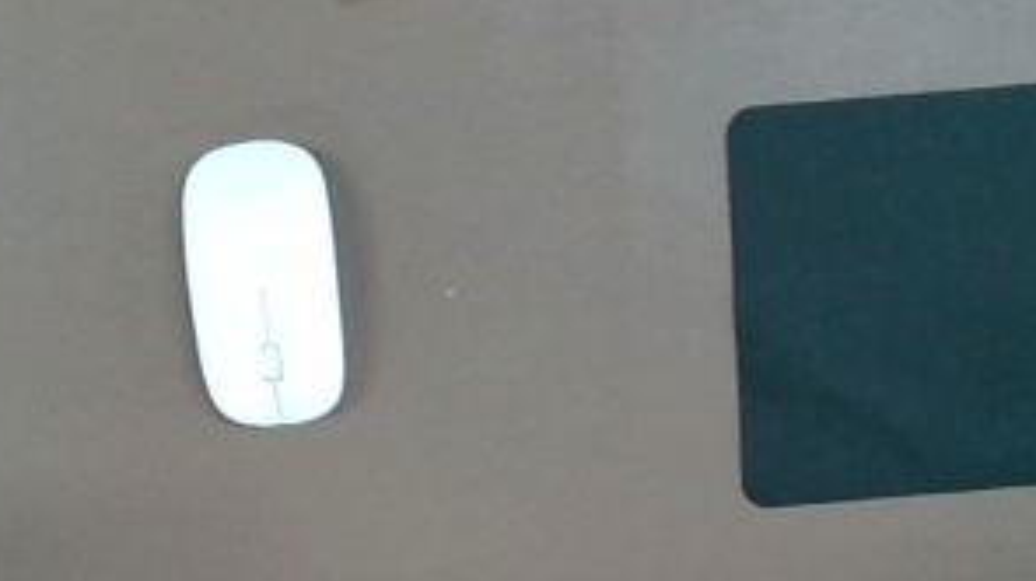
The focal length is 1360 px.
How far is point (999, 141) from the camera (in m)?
0.536
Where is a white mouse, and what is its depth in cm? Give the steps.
Position in the image: (260, 208)
Edge pixels: (249, 141), (277, 423)
Size in the image = √((277 - 249)² + (423 - 141)²) = 283 px
True size ≈ 11.2 cm
Distance from the camera = focal length · true size / size in the image = 1360 · 11.2 / 283 = 53.8 cm
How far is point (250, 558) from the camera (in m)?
0.572
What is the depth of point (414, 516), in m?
0.568
